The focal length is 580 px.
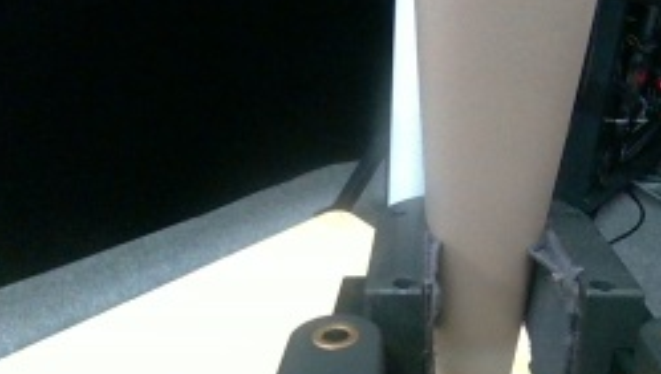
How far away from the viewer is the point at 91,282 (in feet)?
4.953

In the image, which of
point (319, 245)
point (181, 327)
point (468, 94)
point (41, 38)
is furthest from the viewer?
point (41, 38)

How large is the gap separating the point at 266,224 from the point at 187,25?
59.0cm

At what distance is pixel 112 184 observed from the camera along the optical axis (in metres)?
1.393

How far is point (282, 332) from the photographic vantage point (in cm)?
52.7

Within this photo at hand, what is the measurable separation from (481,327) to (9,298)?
160.3cm

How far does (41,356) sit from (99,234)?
0.947m

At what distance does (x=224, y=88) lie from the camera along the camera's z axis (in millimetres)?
1447

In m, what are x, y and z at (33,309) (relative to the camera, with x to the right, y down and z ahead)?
(-0.679, 0.286, 1.440)

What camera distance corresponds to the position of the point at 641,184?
1.699 m

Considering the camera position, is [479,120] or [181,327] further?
[181,327]

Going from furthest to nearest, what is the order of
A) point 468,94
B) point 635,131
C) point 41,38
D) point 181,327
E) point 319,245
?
point 635,131 → point 41,38 → point 319,245 → point 181,327 → point 468,94

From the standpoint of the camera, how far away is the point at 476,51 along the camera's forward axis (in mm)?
68

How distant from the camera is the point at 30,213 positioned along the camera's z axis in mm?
1318

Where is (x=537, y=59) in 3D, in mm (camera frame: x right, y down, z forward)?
(25, -15, 68)

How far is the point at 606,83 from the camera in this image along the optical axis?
141.9cm

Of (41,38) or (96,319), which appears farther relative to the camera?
(41,38)

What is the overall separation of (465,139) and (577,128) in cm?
155.3

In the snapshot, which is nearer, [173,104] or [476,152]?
[476,152]

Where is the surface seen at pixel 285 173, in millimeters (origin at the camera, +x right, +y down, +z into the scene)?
(-118, -35, 1657)

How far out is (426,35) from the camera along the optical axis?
7.1cm

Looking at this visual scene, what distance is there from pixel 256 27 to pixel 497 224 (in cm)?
141.6

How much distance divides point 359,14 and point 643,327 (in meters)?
1.584
